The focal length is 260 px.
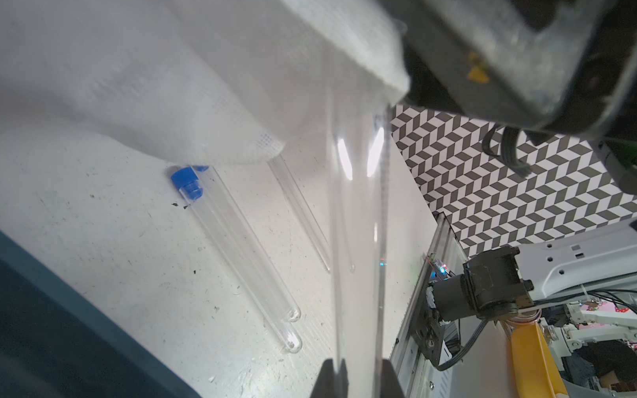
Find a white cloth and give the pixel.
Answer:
(189, 66)

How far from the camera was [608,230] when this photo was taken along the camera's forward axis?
11.19 inches

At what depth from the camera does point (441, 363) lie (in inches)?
14.53

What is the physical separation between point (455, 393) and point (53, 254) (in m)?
0.479

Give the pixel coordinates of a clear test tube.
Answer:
[358, 250]

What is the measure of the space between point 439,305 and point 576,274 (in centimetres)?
17.6

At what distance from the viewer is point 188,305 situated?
0.597 ft

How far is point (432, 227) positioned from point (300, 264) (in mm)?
440

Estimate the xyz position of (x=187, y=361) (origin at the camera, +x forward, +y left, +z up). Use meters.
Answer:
(0.169, 0.082, -0.096)

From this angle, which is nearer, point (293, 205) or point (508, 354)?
point (293, 205)

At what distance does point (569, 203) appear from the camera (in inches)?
21.29

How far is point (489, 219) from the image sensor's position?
635 mm

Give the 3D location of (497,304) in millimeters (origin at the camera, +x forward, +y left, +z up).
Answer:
(332, -242, -134)

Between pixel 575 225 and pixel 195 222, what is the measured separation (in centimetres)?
75.5

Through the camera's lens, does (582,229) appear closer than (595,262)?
No

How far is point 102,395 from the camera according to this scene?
5.32 inches

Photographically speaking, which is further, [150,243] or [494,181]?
[494,181]

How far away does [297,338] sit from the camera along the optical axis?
22.8 centimetres

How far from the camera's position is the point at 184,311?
17.9 cm
